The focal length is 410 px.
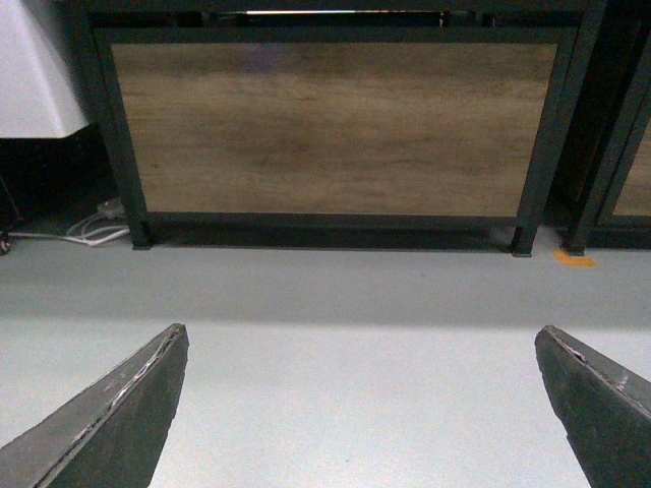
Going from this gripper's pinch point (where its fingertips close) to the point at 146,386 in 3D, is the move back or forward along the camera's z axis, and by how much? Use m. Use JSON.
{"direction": "back", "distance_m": 0.021}

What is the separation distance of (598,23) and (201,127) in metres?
0.876

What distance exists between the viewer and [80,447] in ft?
0.207

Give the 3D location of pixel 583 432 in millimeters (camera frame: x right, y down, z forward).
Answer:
(54, 39, 84)

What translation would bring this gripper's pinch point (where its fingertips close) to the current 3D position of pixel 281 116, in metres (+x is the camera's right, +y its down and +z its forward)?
(-0.110, -0.328, 0.834)

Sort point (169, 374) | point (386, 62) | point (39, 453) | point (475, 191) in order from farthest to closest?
1. point (475, 191)
2. point (386, 62)
3. point (169, 374)
4. point (39, 453)

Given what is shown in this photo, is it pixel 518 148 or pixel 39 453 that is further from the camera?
pixel 518 148

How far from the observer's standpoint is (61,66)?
0.907 m

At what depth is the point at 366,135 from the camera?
95.1 cm

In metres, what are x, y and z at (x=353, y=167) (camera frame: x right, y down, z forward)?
(0.068, -0.200, 0.995)

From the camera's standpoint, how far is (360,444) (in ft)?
2.106

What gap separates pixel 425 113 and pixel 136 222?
81.2 cm

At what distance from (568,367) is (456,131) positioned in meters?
0.934

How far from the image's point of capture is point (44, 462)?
0.060 m

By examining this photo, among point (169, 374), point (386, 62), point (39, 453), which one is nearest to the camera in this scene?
point (39, 453)

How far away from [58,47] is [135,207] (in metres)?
0.401

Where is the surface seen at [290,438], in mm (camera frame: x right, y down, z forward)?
(-57, 307, 650)

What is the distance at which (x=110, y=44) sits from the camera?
0.869m

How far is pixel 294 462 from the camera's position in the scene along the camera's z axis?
2.019ft

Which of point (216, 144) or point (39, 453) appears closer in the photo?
point (39, 453)

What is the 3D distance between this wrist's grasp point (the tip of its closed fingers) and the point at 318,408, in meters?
0.651

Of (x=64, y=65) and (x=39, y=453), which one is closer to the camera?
(x=39, y=453)

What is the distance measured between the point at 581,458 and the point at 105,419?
94mm

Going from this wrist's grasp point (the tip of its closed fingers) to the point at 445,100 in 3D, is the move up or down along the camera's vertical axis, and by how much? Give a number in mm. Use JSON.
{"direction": "up", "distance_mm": 355}

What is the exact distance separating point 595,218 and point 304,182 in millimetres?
786

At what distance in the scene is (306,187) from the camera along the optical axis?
1031mm

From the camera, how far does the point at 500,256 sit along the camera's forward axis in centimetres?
111.4
